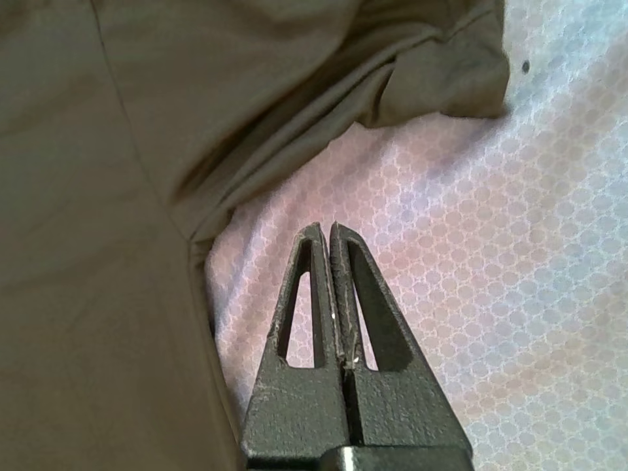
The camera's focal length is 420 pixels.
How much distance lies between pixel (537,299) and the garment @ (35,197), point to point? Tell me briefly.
The 3D distance between pixel (537,299) and the garment @ (35,197) comes to 29.2 cm.
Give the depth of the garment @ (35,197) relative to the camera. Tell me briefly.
The garment @ (35,197) has a depth from the camera of 25.7 cm.
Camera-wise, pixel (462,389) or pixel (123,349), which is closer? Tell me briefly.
In the comparison between pixel (462,389) and pixel (123,349), the closer to the camera is pixel (462,389).
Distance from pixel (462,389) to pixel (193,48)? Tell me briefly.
The Euclidean distance from pixel (193,48) to pixel (462,389) measures 22.8 cm.
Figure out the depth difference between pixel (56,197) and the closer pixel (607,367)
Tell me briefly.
Pixel (56,197) is more remote from the camera than pixel (607,367) by 5.6 cm.
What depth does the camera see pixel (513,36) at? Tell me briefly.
Along the camera's viewing axis, pixel (513,36) is 19.9 cm out.
